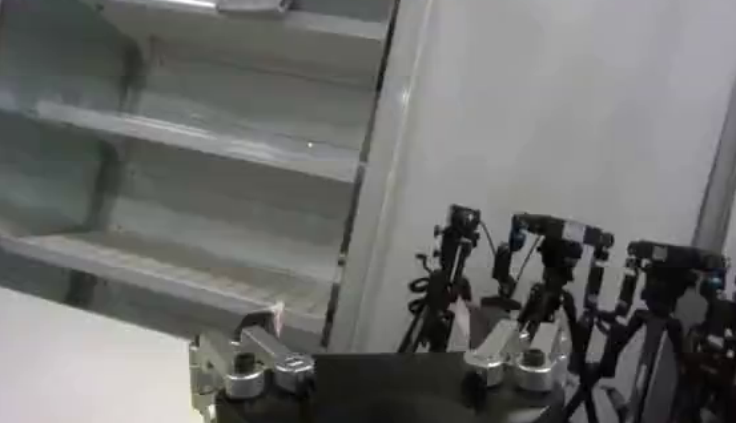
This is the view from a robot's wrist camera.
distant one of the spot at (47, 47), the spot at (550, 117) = The spot at (550, 117).
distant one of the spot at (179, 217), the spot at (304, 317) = The spot at (179, 217).
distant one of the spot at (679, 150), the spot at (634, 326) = The spot at (679, 150).
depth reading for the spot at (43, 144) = 1.22 m.
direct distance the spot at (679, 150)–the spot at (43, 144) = 1.96 m.
